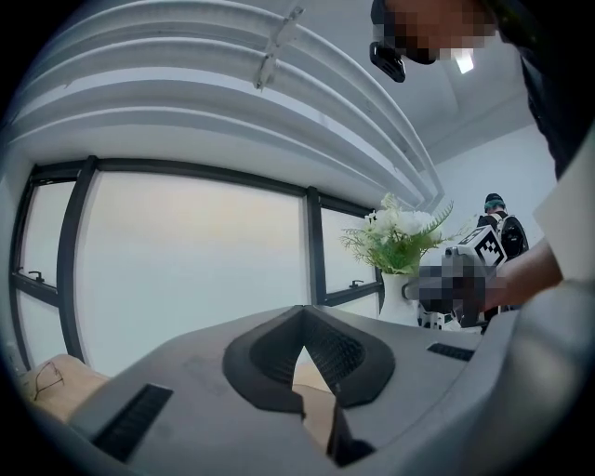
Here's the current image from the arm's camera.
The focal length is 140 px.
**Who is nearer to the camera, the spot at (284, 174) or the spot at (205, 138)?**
The spot at (205, 138)

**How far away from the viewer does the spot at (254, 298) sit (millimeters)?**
773 mm

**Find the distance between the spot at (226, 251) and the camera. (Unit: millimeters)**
751 mm

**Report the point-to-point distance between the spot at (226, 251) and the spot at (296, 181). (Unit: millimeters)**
674 mm

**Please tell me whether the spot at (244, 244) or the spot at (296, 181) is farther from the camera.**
The spot at (296, 181)

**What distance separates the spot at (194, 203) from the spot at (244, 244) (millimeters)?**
393 mm

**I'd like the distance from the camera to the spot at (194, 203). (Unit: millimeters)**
701 mm

